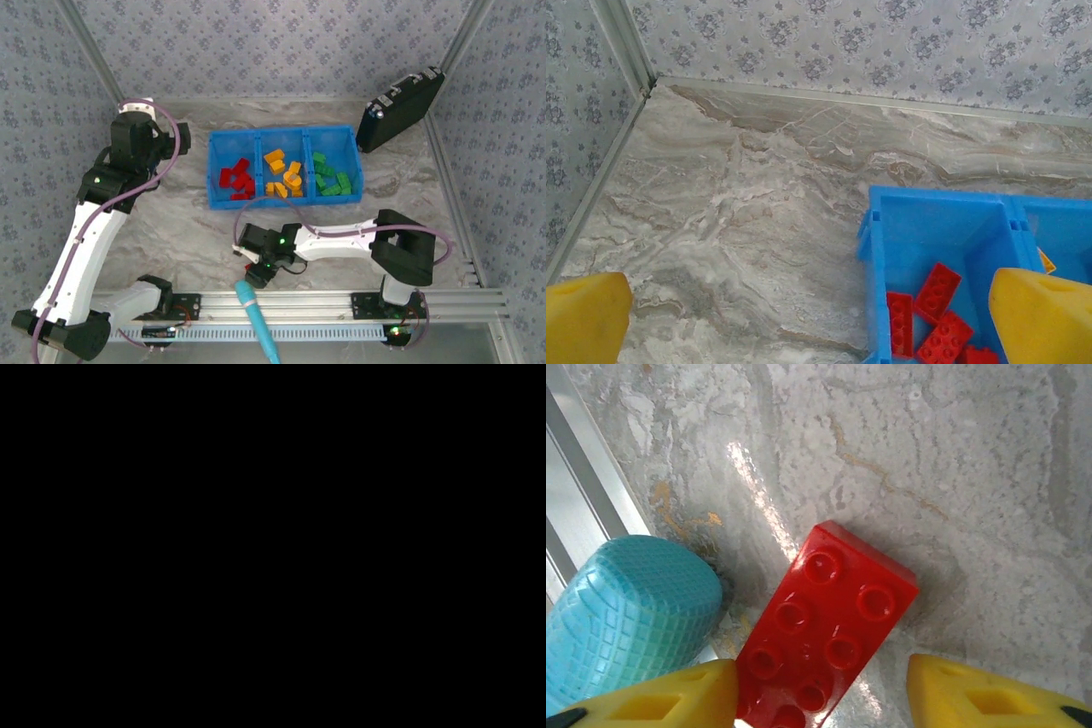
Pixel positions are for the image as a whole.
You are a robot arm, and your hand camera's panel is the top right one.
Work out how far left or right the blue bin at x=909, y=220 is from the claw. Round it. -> Best guess: 12 centimetres right.
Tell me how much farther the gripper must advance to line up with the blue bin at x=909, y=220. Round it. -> Looks like 28 centimetres.
